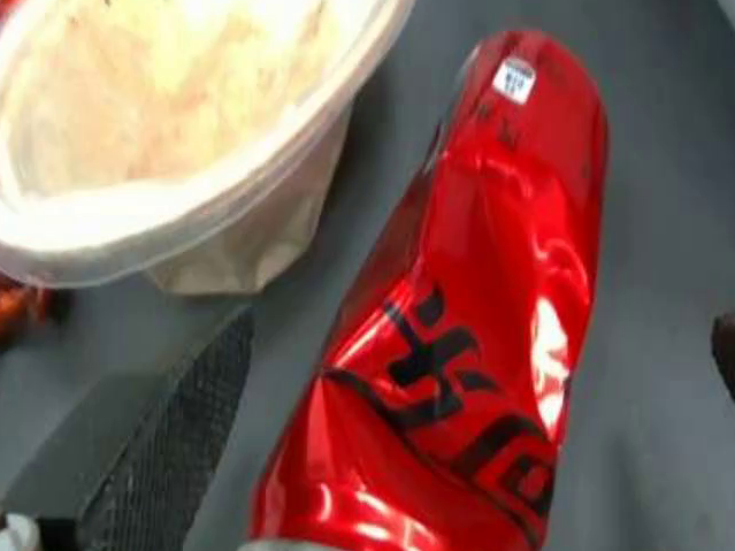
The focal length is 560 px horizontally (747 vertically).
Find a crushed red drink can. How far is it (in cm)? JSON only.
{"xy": [391, 549], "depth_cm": 10.7}
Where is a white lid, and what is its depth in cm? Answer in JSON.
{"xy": [180, 60], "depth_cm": 24.0}
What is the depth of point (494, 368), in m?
0.13
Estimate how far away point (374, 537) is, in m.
0.11
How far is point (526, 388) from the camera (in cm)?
13.3
